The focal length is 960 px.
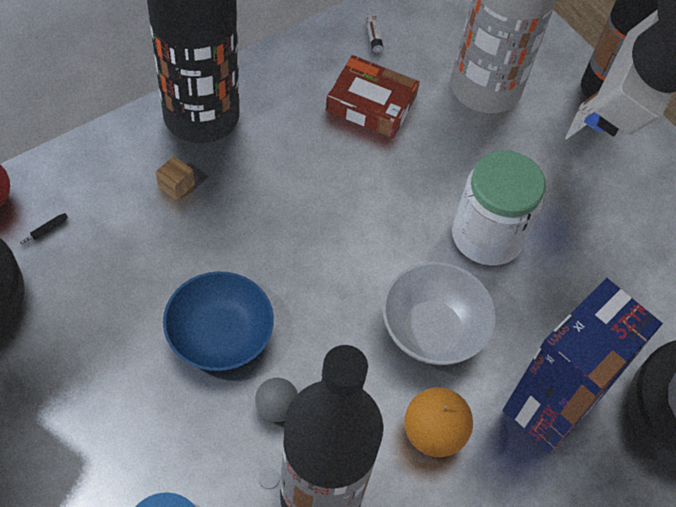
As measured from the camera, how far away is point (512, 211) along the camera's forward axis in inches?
37.09

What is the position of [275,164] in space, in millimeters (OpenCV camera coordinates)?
(-70, -100, 1081)

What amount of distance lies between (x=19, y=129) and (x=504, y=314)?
66.3cm

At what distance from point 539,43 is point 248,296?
425 mm

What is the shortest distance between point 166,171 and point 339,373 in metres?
0.470

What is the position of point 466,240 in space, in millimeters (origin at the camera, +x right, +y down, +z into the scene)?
(134, -14, 1012)

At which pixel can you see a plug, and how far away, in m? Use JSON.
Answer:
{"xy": [46, 227], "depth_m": 1.009}

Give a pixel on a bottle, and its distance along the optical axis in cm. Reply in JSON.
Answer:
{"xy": [331, 436], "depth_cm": 69.3}

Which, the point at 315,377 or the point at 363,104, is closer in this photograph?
the point at 315,377

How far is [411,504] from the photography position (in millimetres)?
899

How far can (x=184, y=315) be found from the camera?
968 millimetres

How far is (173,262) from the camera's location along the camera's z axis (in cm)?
100.9

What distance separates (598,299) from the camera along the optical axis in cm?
83.0

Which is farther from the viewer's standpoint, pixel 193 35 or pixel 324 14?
pixel 324 14

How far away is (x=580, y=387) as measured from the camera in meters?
0.813

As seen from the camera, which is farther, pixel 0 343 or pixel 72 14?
pixel 72 14

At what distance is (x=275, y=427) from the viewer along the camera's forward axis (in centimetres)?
92.7

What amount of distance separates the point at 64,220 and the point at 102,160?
0.290 ft

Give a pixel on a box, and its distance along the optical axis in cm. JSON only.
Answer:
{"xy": [580, 363], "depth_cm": 79.8}

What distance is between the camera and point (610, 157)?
1.119 meters

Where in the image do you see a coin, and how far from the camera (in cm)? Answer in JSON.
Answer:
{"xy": [269, 478], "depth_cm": 89.9}
